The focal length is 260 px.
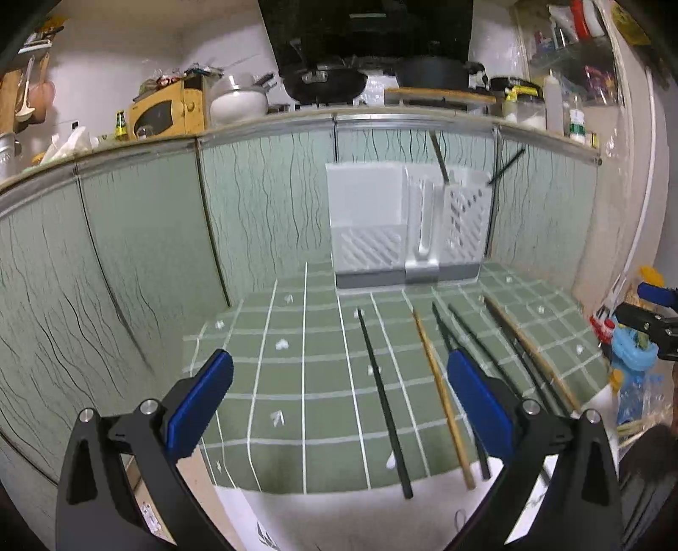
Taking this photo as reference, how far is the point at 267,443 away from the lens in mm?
185

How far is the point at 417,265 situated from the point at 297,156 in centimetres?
49.0

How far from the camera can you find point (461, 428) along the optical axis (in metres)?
0.19

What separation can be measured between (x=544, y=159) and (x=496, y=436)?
81.8cm

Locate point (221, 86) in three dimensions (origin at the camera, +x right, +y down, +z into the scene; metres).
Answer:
(-0.364, -0.607, 0.584)

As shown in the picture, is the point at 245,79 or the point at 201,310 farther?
the point at 201,310

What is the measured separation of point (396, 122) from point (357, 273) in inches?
18.46

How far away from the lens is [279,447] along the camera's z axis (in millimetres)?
182

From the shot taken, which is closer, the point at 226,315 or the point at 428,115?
the point at 226,315

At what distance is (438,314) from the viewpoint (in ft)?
1.07

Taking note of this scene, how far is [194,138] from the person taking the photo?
2.146 ft

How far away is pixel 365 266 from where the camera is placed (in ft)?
1.19

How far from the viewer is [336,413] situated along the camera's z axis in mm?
214

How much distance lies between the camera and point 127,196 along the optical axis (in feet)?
1.48

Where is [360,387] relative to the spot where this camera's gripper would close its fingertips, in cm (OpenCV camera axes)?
(2.2, 6.9, 10.9)

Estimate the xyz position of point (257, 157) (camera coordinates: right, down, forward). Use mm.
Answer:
(-237, -358, 675)

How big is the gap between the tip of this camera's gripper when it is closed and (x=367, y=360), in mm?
152

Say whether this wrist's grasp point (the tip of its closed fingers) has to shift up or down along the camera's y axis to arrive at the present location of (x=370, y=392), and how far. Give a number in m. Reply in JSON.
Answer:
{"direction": "down", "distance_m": 0.073}

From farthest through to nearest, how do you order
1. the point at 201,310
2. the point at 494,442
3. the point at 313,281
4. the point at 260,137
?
the point at 201,310 > the point at 260,137 > the point at 313,281 > the point at 494,442

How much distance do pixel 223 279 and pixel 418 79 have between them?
3.358 feet

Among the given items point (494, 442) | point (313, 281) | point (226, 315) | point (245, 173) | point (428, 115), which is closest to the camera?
point (494, 442)

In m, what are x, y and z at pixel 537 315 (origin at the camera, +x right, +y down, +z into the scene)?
(0.302, 0.053, 0.309)

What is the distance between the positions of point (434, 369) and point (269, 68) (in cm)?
144.7

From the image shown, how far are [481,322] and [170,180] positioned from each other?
0.81 meters

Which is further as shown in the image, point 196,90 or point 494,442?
point 196,90

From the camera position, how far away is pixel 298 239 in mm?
786

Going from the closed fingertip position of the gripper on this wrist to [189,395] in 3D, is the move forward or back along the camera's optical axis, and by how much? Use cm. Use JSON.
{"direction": "back", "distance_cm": 5.8}
